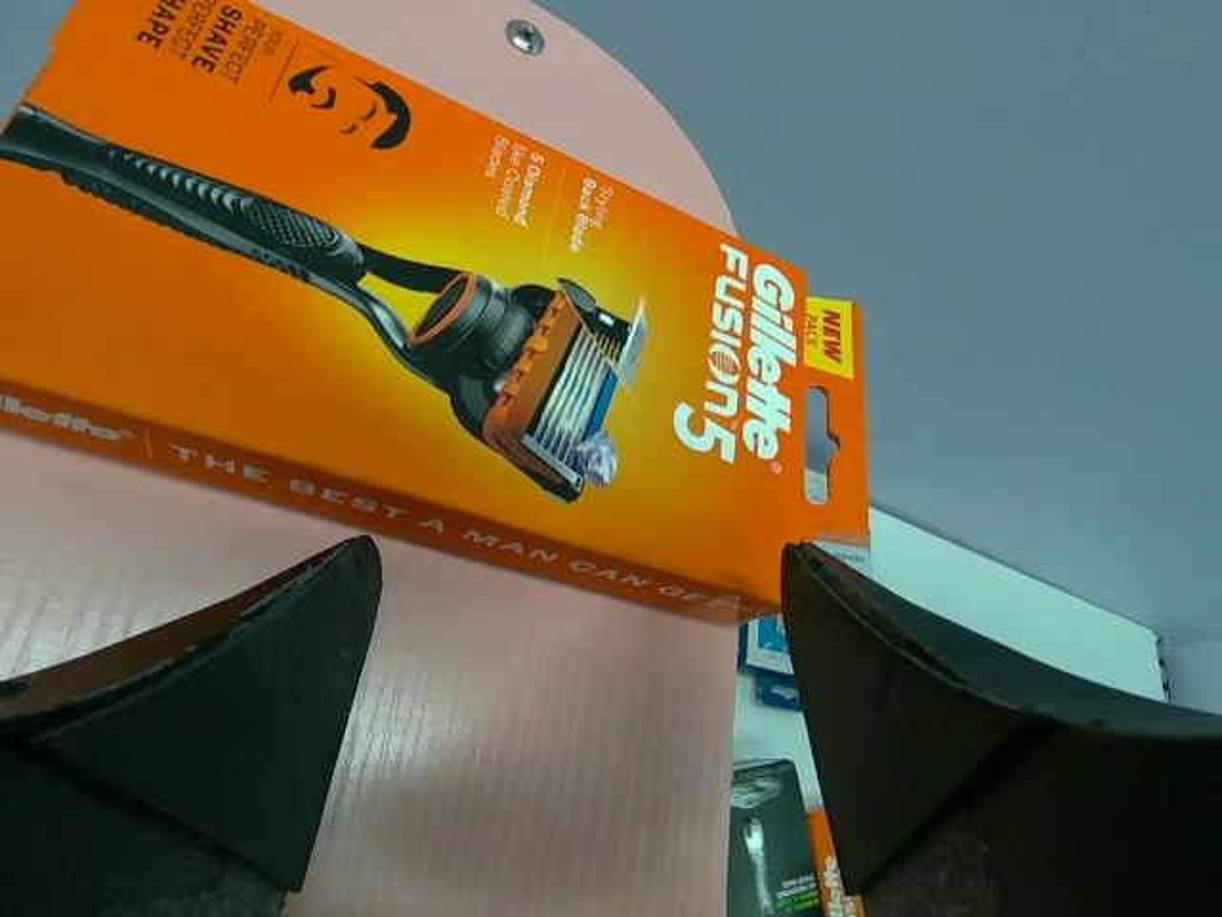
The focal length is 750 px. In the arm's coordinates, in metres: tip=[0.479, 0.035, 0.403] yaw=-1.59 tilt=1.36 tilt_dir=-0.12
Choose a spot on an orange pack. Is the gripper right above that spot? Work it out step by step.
Orange pack: at (298, 281)
Where the gripper would land: (581, 553)
Error right in the image ≈ -0.062 m
Error up in the image ≈ 0.038 m
Image right, in the arm's axes = (cos(yaw), sin(yaw)) = (cos(-1.59), sin(-1.59)) = (-0.019, -1.000)
Image up, in the arm's axes = (-sin(yaw), cos(yaw)) = (1.000, -0.019)
Move = error right · image right + error up · image up = -0.062 · (-0.019, -1.000) + 0.038 · (1.000, -0.019) = (0.039, 0.061) m
New position = tip + move = (0.479, 0.035) + (0.039, 0.061) = (0.518, 0.096) m
Length of the move = √(0.039² + 0.061²) = 0.072 m
Lined up (within 0.02 m)? 0.072 ≥ 0.02, so no
